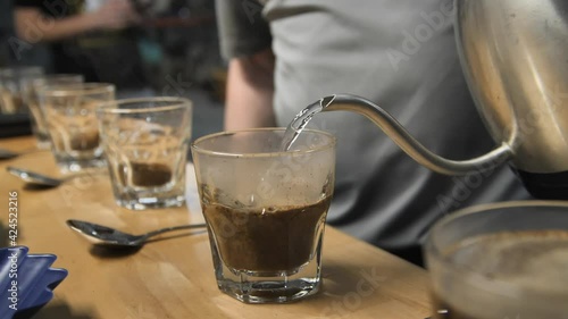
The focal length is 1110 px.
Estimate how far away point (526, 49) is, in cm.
66.1
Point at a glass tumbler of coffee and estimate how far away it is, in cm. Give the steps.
Position in the image: (265, 210)
Endpoints: (260, 131), (272, 301)
Size in pixels = sqrt((272 - 260)^2 + (301 - 131)^2) = 170 px
Actual size ≈ 9.9 cm
Depth = focal length * actual size / size in pixels = 1110 * 9.9 / 170 = 64.6 cm
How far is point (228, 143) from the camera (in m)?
0.682
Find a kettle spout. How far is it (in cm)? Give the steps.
Position in the image: (412, 142)
Endpoints: (322, 99), (494, 167)
Size in pixels = sqrt((494 - 322)^2 + (167 - 99)^2) = 185 px
Actual size ≈ 10.8 cm
Depth = focal length * actual size / size in pixels = 1110 * 10.8 / 185 = 64.8 cm
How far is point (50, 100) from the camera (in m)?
1.021
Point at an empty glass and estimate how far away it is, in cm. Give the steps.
Position in the image: (147, 150)
Endpoints: (143, 98), (150, 207)
Size in pixels = sqrt((150 - 143)^2 + (207 - 98)^2) = 109 px
Actual size ≈ 8.6 cm
Depth = focal length * actual size / size in pixels = 1110 * 8.6 / 109 = 87.6 cm
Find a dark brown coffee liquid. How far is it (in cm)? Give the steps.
Position in the image: (266, 235)
Endpoints: (210, 235), (323, 226)
Size in pixels = sqrt((323 - 210)^2 + (235 - 226)^2) = 113 px
Actual size ≈ 6.5 cm
Depth = focal length * actual size / size in pixels = 1110 * 6.5 / 113 = 63.8 cm
